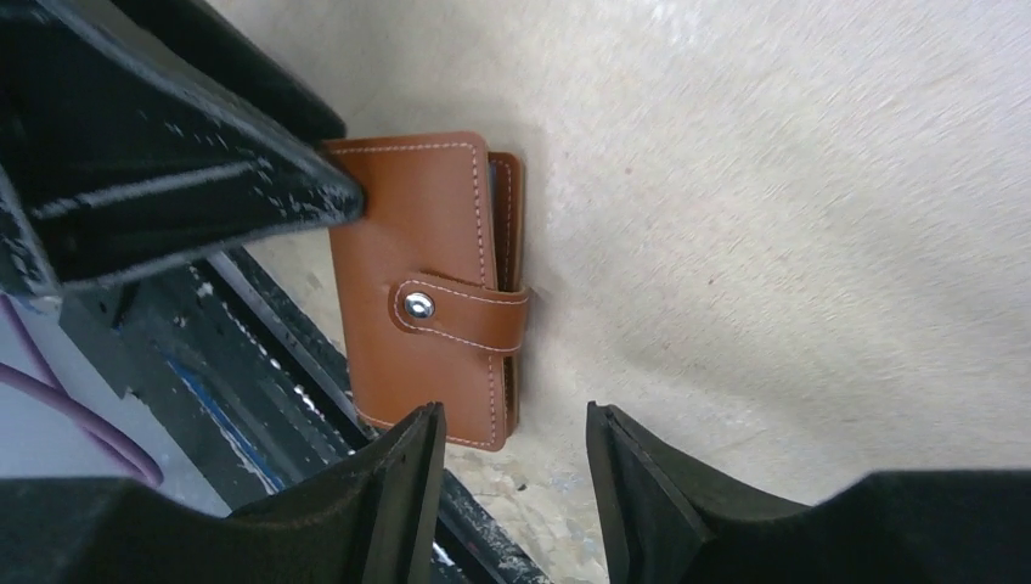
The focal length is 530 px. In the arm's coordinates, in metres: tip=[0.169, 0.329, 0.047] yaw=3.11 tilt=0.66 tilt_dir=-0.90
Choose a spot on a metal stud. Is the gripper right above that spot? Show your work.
Metal stud: pixel (417, 301)
Where the gripper would land: (569, 344)
Error right in the picture ≈ -0.045 m
Error up in the picture ≈ 0.017 m
Picture right, in the arm's axes = (cos(yaw), sin(yaw)) = (cos(3.11), sin(3.11)) = (-1.000, 0.032)
Picture up, in the arm's axes = (-sin(yaw), cos(yaw)) = (-0.032, -1.000)
Move = error right × picture right + error up × picture up = -0.045 × (-1.000, 0.032) + 0.017 × (-0.032, -1.000) = (0.044, -0.018) m
Goal = tip + move = (0.169, 0.329) + (0.044, -0.018) = (0.213, 0.311) m
Distance to move = √(0.044² + (-0.018)²) = 0.048 m
Lined up (within 0.02 m)? 0.048 ≥ 0.02, so no
